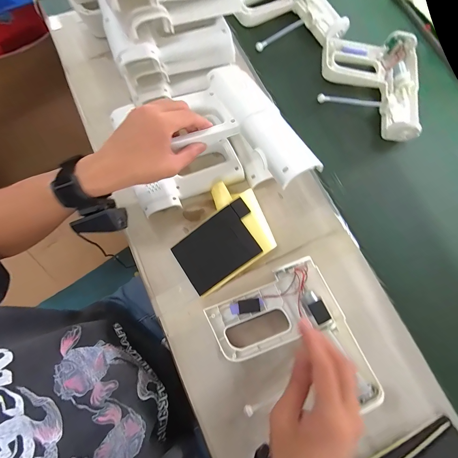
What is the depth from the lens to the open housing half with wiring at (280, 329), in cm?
37.0
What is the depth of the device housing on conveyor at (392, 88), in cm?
50.4
